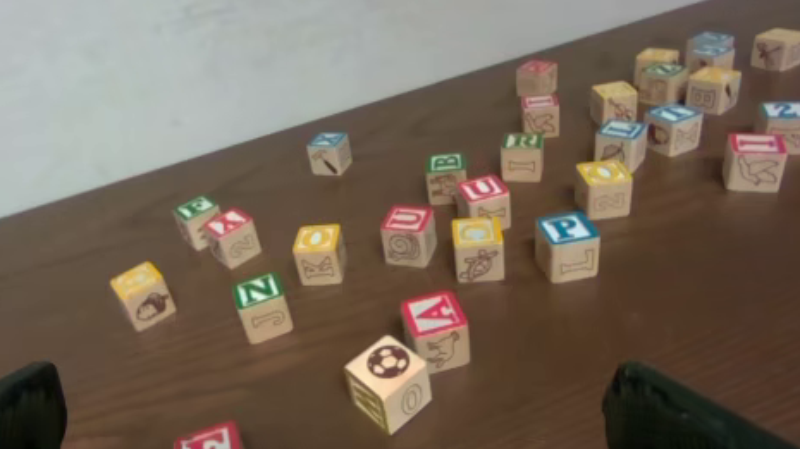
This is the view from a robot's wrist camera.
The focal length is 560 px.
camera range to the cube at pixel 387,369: 277 millimetres
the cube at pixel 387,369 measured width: 39 millimetres
